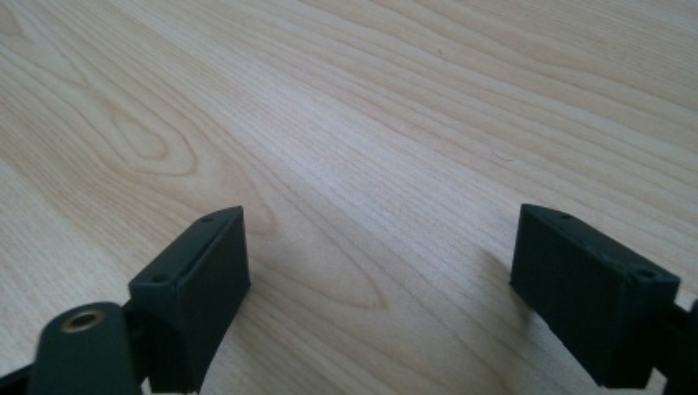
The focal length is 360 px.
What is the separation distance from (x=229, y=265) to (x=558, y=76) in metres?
0.144

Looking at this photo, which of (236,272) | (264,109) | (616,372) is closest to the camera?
(616,372)

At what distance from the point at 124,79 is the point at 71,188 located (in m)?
0.052

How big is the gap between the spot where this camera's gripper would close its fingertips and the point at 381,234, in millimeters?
6

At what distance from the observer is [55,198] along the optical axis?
11.7cm

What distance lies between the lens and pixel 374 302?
0.326 feet

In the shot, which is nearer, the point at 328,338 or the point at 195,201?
the point at 328,338

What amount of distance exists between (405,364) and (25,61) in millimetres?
190

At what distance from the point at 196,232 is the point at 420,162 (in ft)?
0.252

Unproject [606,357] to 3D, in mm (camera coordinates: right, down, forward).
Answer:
(45, 28, 61)

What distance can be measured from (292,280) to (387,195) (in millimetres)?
40

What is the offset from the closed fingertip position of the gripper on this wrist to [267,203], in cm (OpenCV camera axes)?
(-3.5, -0.5, 0.3)

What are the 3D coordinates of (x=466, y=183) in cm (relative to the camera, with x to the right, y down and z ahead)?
(3.9, -0.4, 11.8)

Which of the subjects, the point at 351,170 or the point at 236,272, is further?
the point at 351,170

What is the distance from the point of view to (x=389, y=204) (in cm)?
11.4

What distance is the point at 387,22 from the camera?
161 mm

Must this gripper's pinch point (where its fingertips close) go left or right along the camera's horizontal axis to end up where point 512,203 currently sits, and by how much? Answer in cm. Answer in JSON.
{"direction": "right", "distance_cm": 4.4}

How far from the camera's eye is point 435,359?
3.62 inches

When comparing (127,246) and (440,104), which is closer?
(127,246)

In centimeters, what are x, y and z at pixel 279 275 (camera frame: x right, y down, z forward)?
(-2.0, 2.3, 10.3)

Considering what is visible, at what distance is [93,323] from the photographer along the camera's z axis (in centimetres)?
5.4

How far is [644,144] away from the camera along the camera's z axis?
4.96 inches

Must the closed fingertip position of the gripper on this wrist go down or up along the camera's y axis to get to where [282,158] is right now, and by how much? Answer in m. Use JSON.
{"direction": "up", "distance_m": 0.020}

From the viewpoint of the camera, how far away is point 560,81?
0.466ft

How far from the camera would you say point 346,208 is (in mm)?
114

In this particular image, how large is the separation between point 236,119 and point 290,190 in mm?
38

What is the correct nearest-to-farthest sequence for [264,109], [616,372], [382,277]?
[616,372]
[382,277]
[264,109]
